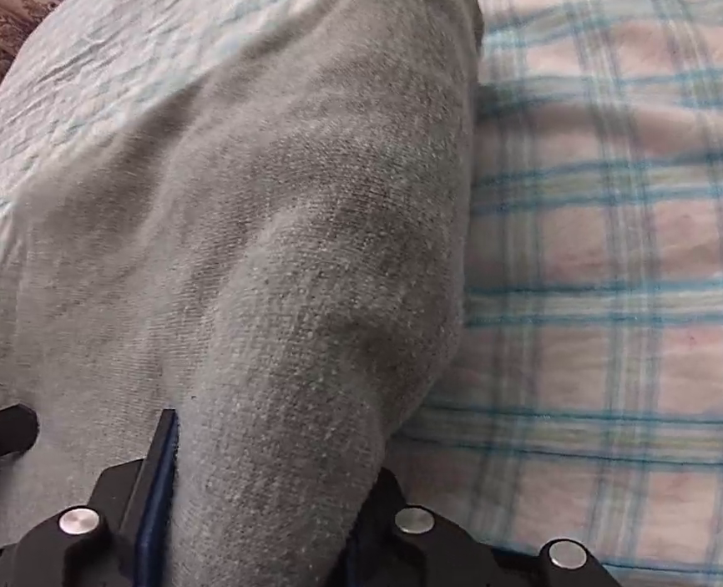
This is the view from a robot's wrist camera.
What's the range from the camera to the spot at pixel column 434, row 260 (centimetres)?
9.6 cm

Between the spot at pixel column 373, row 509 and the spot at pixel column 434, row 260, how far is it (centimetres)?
4.6 cm

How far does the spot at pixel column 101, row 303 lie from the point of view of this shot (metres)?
0.153 m

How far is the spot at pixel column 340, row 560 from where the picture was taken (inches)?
3.0 in

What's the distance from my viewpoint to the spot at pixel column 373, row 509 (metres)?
0.086 m

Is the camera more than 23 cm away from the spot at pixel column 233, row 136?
Nope

